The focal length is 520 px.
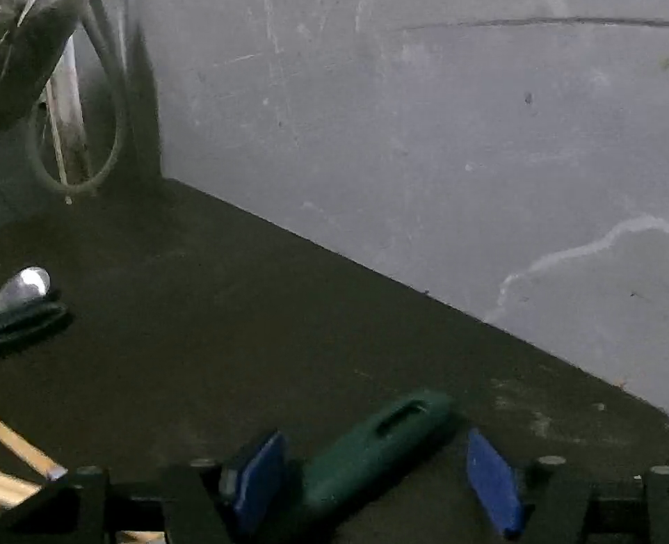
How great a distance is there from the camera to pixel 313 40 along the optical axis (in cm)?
31.0

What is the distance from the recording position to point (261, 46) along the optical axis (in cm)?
36.9

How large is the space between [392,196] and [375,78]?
0.221ft

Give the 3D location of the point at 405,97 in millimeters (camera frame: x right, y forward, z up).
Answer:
(35, 253, 90)

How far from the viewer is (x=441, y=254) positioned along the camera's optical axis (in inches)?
10.46

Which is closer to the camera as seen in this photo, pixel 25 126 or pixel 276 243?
pixel 276 243

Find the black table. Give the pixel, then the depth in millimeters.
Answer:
(244,306), 295 millimeters

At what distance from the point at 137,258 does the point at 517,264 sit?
298 millimetres

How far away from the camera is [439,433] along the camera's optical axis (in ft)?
0.58

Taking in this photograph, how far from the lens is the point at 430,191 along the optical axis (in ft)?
0.85

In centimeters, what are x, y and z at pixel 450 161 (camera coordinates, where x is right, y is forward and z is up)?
(5.5, 23.9, 5.3)

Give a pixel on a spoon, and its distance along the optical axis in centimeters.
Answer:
(20, 285), 31.5 centimeters

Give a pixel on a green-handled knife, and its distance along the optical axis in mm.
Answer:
[389,445], 155 mm

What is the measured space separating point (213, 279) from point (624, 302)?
0.25 metres

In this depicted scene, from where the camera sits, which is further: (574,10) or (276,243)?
(276,243)

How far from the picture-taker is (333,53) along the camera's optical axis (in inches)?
11.64

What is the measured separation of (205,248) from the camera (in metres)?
0.40

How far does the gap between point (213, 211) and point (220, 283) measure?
0.19 metres

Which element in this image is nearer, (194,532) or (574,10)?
(194,532)

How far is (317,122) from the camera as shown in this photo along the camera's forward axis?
33.3cm
